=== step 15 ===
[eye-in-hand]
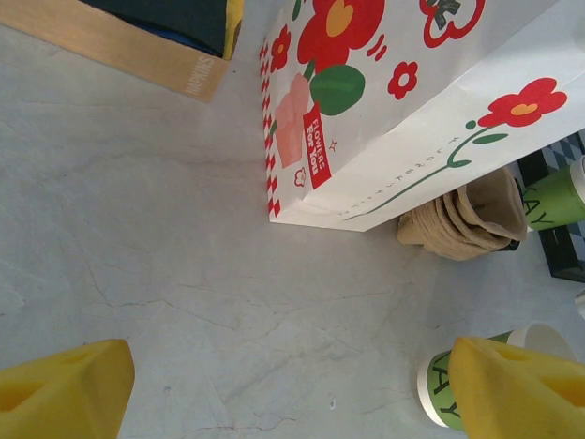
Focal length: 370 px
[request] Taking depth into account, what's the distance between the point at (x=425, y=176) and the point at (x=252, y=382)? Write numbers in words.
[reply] Twenty centimetres.
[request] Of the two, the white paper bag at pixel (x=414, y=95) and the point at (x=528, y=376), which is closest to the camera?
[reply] The point at (x=528, y=376).
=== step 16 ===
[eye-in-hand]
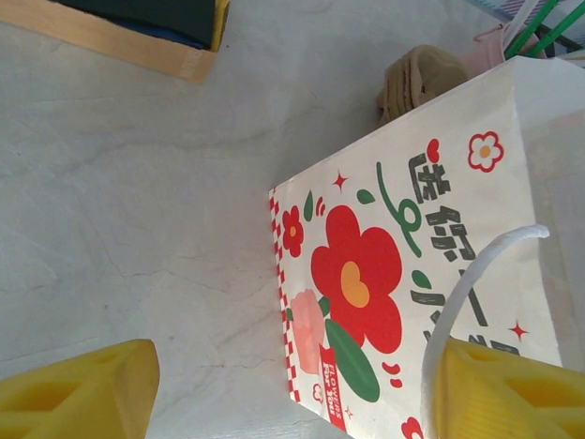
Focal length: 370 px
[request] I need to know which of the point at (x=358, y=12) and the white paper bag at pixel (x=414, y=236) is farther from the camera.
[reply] The point at (x=358, y=12).
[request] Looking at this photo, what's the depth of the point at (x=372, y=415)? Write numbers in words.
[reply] Twenty-five centimetres.
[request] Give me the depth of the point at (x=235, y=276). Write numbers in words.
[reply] Thirty-five centimetres.
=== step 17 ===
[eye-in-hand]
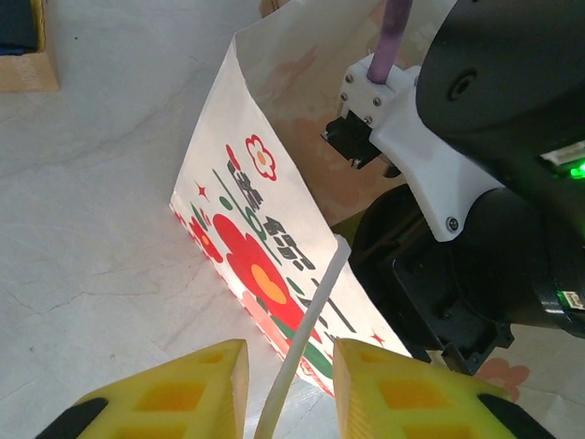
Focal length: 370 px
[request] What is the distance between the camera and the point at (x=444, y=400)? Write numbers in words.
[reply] Six centimetres.
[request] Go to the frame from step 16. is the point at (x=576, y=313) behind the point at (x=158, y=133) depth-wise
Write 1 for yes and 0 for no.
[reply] 0
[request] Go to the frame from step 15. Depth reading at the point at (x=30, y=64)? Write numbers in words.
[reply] Twenty-seven centimetres.
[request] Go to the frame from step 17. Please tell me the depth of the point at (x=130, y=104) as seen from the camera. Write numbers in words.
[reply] Thirty-six centimetres.
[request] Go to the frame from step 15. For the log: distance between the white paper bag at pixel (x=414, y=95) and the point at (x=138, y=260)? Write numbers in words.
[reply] Twenty-one centimetres.
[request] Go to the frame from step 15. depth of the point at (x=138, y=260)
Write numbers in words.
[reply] Twenty-six centimetres.
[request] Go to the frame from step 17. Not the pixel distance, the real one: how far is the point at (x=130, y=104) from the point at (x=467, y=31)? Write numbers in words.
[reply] Thirty-five centimetres.
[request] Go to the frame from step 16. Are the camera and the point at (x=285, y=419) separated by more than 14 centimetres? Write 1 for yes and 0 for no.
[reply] 1
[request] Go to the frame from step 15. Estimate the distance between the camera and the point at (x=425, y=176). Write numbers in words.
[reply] Twenty-six centimetres.
